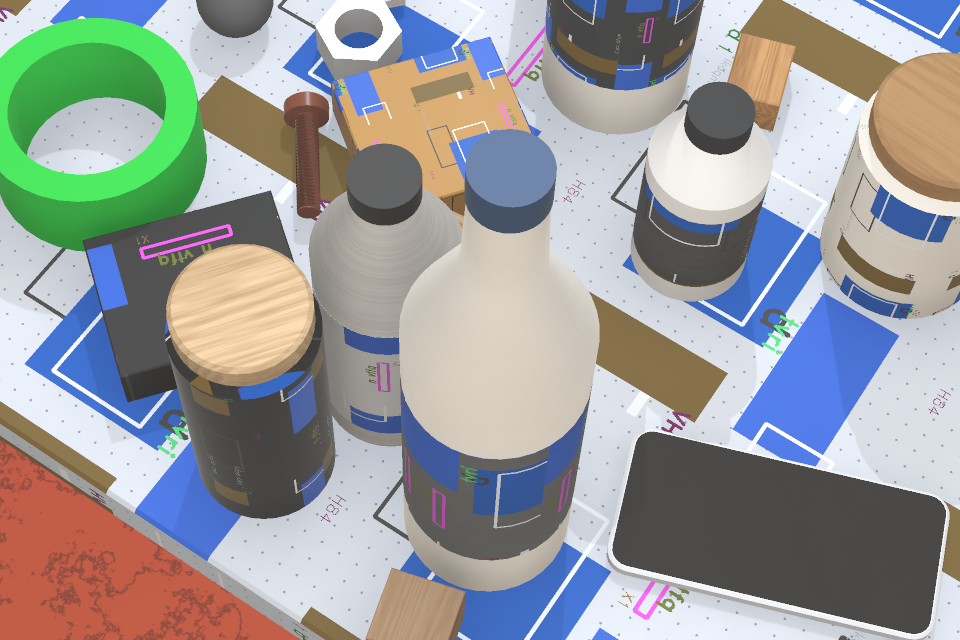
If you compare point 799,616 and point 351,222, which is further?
point 799,616

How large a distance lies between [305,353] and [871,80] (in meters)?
0.386

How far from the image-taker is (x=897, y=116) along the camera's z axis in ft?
2.850

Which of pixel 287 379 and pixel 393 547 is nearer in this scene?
pixel 287 379

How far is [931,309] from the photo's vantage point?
95.0 centimetres

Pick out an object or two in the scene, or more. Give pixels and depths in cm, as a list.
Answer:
- nut (353, 22): 102.5 cm
- bolt (307, 125): 98.7 cm

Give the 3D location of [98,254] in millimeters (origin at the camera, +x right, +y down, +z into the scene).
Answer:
(-181, -31, 937)

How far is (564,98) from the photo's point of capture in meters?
1.000

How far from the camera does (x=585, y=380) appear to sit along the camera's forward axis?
0.739m

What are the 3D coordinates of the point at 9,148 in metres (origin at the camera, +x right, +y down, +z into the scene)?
(-0.224, -0.082, 0.939)

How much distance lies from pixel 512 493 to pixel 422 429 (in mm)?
51

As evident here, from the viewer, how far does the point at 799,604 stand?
88.5 centimetres

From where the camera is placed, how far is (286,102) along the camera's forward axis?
991mm

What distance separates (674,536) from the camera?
0.899 m

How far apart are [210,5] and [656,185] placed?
0.260m

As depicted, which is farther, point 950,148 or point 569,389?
point 950,148

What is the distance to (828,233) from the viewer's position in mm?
954

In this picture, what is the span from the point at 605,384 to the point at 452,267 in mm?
252
